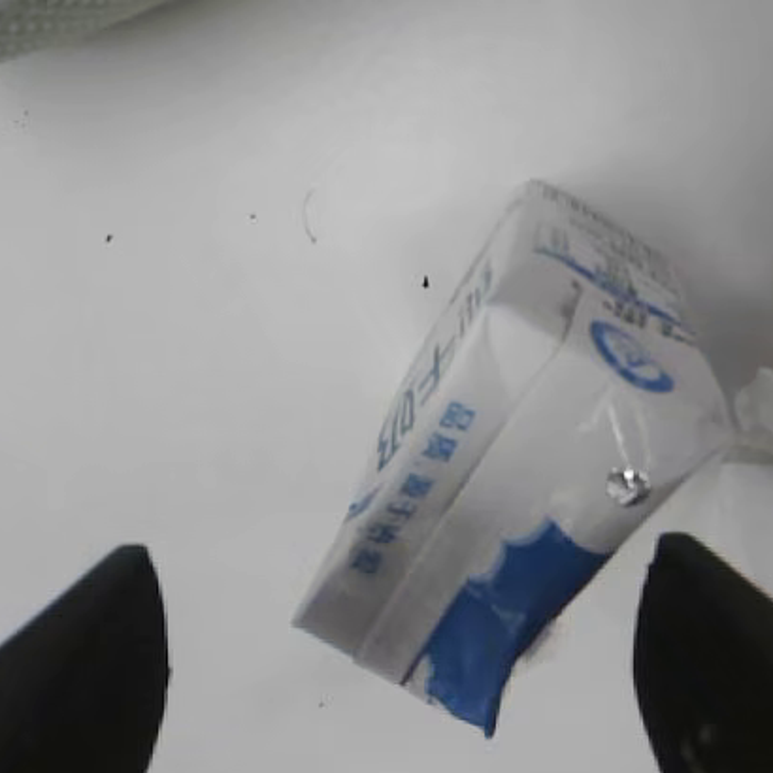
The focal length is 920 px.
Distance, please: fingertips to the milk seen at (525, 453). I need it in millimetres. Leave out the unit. 27
